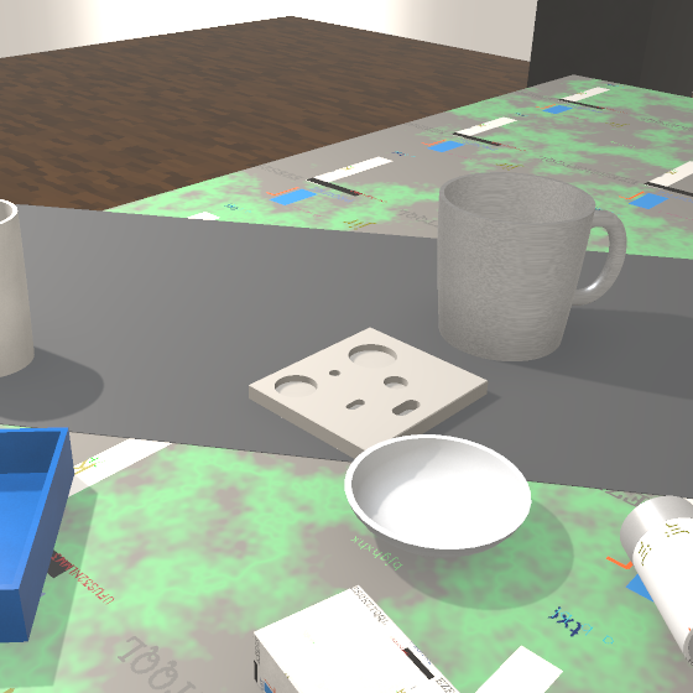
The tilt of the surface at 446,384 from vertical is 90 deg.
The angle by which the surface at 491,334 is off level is 84 deg.
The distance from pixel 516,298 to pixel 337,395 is 11.5 centimetres.
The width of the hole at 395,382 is 1.3 centimetres.
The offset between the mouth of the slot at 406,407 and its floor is 0.6 centimetres.
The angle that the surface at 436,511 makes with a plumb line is 90 deg.
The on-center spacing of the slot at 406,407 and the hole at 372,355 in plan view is 5.5 centimetres.
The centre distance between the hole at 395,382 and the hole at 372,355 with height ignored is 3.0 centimetres.
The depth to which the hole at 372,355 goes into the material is 0.4 centimetres.
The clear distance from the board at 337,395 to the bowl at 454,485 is 1.1 centimetres.
